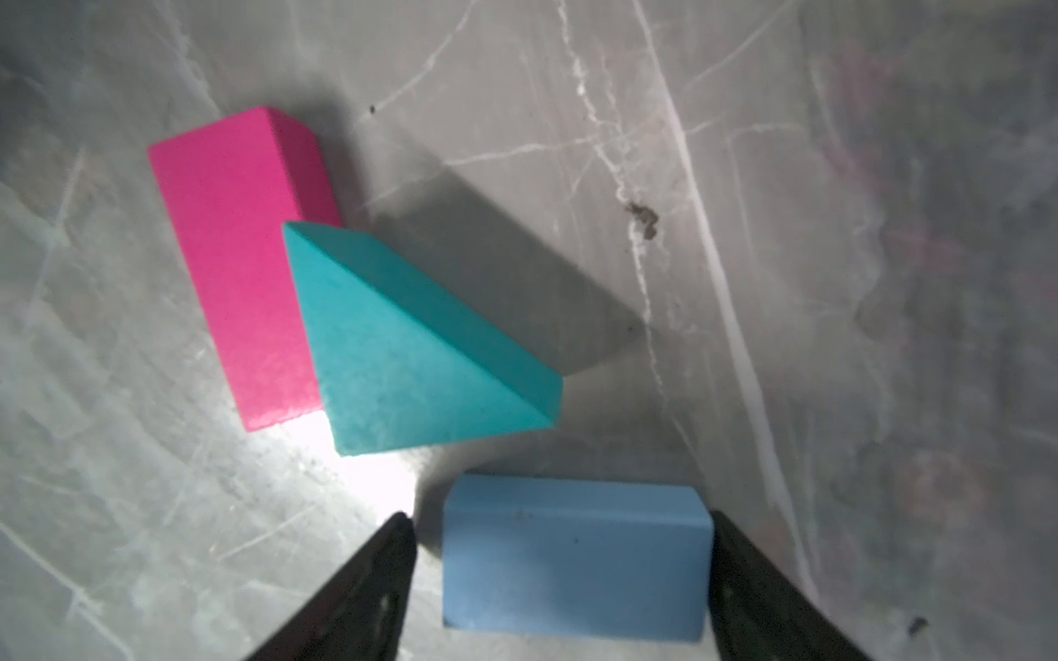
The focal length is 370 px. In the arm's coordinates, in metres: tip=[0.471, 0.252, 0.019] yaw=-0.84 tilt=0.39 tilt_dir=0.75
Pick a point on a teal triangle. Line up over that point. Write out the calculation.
Teal triangle: pixel (413, 356)
Spot straight below the gripper: (555, 540)
Error right in the image ~ -0.026 m
Error up in the image ~ 0.047 m
Image right, in the arm's axes = (cos(yaw), sin(yaw)) = (cos(-0.84), sin(-0.84)) = (0.667, -0.745)
Image up, in the arm's axes = (-sin(yaw), cos(yaw)) = (0.745, 0.667)
Move = error right * image right + error up * image up = -0.026 * (0.667, -0.745) + 0.047 * (0.745, 0.667) = (0.018, 0.051) m
New position = tip + move = (0.471, 0.252) + (0.018, 0.051) = (0.489, 0.303) m
Distance to move = sqrt(0.018**2 + 0.051**2) = 0.054 m
Lined up before the move (within 0.02 m)? 0.054 >= 0.02, so no
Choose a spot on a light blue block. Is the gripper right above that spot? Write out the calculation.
Light blue block: pixel (571, 560)
Spot straight below the gripper: (555, 540)
Error right in the image ~ 0.003 m
Error up in the image ~ 0.004 m
Image right, in the arm's axes = (cos(yaw), sin(yaw)) = (cos(-0.84), sin(-0.84)) = (0.667, -0.745)
Image up, in the arm's axes = (-sin(yaw), cos(yaw)) = (0.745, 0.667)
Move = error right * image right + error up * image up = 0.003 * (0.667, -0.745) + 0.004 * (0.745, 0.667) = (0.005, 0.000) m
New position = tip + move = (0.471, 0.252) + (0.005, 0.000) = (0.476, 0.252) m
Distance to move = sqrt(0.005**2 + 0.000**2) = 0.005 m
Lined up (within 0.02 m)? 0.005 < 0.02, so yes
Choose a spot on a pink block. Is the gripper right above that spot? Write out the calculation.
Pink block: pixel (239, 267)
Spot straight below the gripper: (555, 540)
Error right in the image ~ -0.066 m
Error up in the image ~ 0.062 m
Image right, in the arm's axes = (cos(yaw), sin(yaw)) = (cos(-0.84), sin(-0.84)) = (0.667, -0.745)
Image up, in the arm's axes = (-sin(yaw), cos(yaw)) = (0.745, 0.667)
Move = error right * image right + error up * image up = -0.066 * (0.667, -0.745) + 0.062 * (0.745, 0.667) = (0.002, 0.091) m
New position = tip + move = (0.471, 0.252) + (0.002, 0.091) = (0.473, 0.343) m
Distance to move = sqrt(0.002**2 + 0.091**2) = 0.091 m
Lined up (within 0.02 m)? 0.091 >= 0.02, so no
